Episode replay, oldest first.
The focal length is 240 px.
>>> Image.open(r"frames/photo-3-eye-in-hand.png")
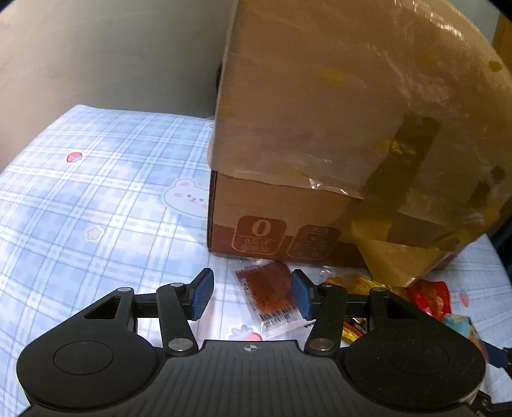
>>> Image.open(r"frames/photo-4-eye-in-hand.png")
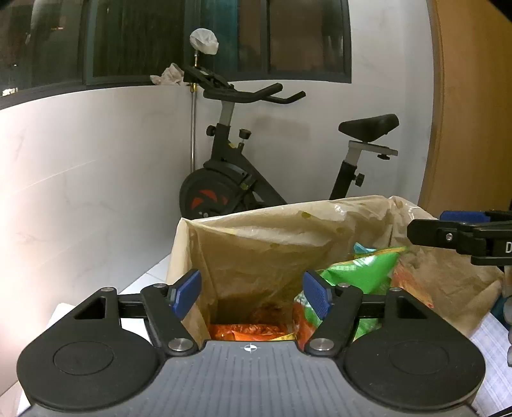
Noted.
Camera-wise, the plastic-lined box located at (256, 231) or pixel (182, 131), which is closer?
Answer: plastic-lined box located at (256, 231)
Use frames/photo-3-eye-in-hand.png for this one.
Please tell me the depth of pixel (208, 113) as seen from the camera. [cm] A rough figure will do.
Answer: 141
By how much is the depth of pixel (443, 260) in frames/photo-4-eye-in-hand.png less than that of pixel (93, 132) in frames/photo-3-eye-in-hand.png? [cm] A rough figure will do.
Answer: 9
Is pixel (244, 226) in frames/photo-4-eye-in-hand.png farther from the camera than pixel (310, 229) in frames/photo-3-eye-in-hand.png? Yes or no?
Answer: yes
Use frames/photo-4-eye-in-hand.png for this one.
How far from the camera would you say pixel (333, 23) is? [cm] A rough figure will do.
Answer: 90
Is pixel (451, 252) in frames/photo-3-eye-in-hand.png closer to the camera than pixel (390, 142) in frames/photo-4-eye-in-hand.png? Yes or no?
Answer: yes
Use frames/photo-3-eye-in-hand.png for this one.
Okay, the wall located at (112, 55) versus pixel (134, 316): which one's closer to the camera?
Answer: pixel (134, 316)
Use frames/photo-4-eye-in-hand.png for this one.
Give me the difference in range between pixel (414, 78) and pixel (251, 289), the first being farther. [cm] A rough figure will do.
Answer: 49
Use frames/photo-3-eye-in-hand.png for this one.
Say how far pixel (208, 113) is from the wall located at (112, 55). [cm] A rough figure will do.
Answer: 78
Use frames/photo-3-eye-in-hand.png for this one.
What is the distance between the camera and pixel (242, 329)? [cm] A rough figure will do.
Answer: 16
